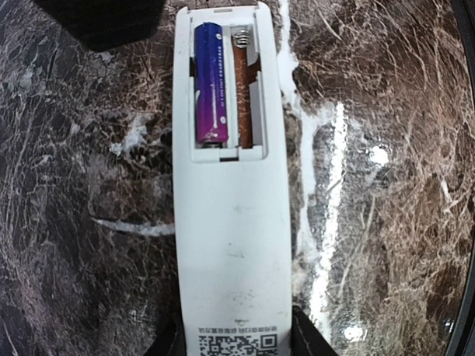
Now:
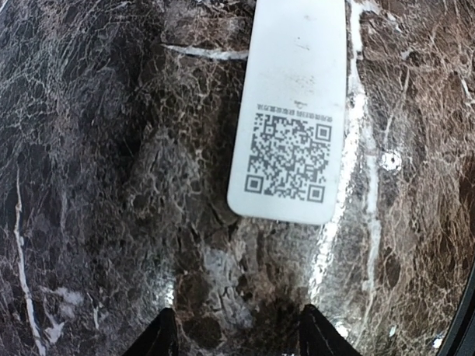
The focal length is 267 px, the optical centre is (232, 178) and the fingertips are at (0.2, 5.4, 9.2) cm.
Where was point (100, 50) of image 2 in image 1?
[37, 220]
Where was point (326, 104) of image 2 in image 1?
[268, 315]
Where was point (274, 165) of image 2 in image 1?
out of view
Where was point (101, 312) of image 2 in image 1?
out of view
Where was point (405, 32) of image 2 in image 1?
[372, 142]
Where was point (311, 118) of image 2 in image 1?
[254, 332]
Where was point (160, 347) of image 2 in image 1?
out of view
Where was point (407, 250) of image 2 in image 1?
out of view
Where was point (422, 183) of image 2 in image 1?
[382, 319]
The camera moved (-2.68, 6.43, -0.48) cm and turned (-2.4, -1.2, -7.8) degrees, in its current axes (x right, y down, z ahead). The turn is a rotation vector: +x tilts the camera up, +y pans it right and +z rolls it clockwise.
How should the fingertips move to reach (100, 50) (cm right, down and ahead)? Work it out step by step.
In image 1: (37, 220)
Lens distortion: too large to triangulate
Estimated depth ~ 10.8 cm
Right of the camera ~ -6.4 cm
Down from the camera ~ -6.2 cm
From the fingertips = (right, down, depth) - fingertips = (-6.4, -6.2, 10.8) - (0.2, 5.4, 9.2) = (-6.6, -11.6, 1.6) cm
Would closing now pinch that exact spot? no
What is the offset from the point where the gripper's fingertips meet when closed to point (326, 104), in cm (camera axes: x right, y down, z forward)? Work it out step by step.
In image 1: (268, 315)
Lens distortion: too large to triangulate
Estimated depth ~ 8.1 cm
Right of the camera ~ 3.0 cm
Down from the camera ~ -2.4 cm
From the fingertips = (right, down, depth) - fingertips = (3.0, -2.4, 8.1) - (0.2, 5.4, 9.2) = (2.8, -7.8, -1.1) cm
Would closing now pinch that exact spot? no
